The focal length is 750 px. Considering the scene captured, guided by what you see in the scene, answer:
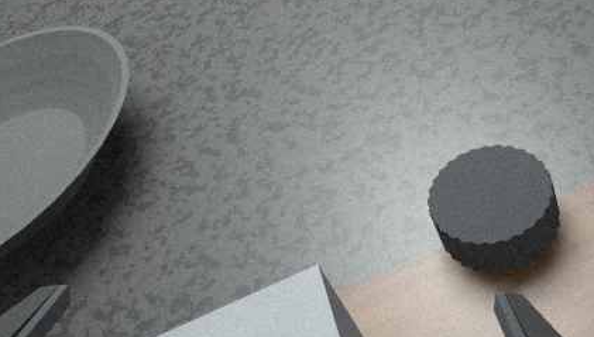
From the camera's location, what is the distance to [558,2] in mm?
262

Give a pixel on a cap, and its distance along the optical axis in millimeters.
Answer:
[494, 209], 197 millimeters

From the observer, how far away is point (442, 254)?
8.29 inches

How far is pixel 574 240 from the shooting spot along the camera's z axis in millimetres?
197

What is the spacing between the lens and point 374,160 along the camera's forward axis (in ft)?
0.81

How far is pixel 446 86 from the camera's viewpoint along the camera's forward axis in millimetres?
256

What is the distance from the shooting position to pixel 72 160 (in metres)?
0.30

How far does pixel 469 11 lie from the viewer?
27.8 centimetres

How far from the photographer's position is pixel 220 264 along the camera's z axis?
0.24 m
